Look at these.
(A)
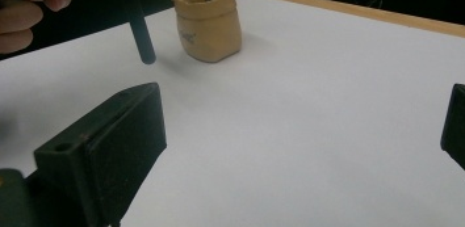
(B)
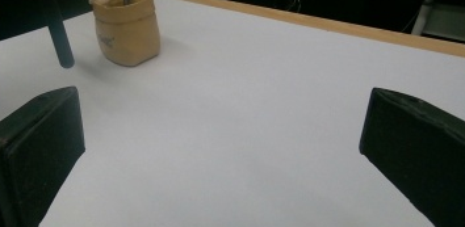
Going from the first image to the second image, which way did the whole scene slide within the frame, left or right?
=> Left
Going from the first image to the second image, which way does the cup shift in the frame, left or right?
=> Left
